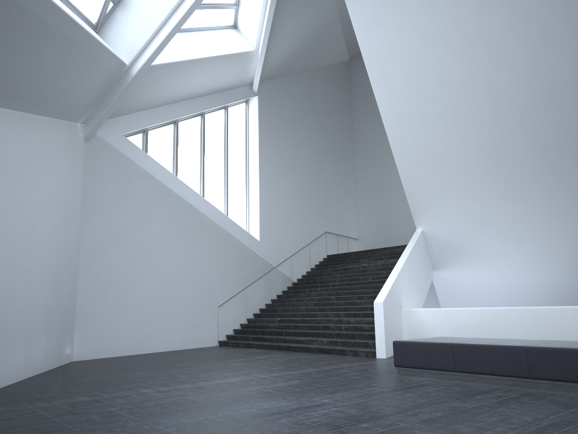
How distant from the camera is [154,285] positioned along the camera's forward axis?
47.7ft

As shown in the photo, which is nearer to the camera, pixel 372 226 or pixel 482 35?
pixel 482 35

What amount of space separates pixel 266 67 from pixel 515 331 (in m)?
13.1

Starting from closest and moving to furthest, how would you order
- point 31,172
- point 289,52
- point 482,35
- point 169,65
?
1. point 31,172
2. point 482,35
3. point 169,65
4. point 289,52

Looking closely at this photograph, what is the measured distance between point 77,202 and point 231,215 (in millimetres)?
7036

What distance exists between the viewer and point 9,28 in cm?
662

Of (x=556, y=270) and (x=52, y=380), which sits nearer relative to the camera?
(x=52, y=380)

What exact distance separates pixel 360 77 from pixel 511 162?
53.1 feet

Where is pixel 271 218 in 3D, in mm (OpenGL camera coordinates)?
(-705, -78, -19846)

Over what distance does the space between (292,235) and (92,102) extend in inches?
424

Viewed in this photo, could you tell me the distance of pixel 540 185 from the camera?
1241 centimetres

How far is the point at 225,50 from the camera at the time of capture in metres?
15.8

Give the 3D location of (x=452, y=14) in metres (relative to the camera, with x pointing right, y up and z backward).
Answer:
(3.42, 4.23, -10.46)

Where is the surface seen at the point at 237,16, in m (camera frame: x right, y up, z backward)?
(-1.67, 6.56, -16.36)

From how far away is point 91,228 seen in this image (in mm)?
12981

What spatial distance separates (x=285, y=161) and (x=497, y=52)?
38.3 ft

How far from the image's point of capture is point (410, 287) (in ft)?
47.5

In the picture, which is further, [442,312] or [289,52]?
[289,52]

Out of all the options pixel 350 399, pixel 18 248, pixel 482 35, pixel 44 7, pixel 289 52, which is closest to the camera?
pixel 350 399

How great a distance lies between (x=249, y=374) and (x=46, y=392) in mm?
3280

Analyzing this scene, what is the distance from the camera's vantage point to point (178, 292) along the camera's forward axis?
50.1ft

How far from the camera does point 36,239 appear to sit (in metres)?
9.55

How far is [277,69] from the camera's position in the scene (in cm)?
2042
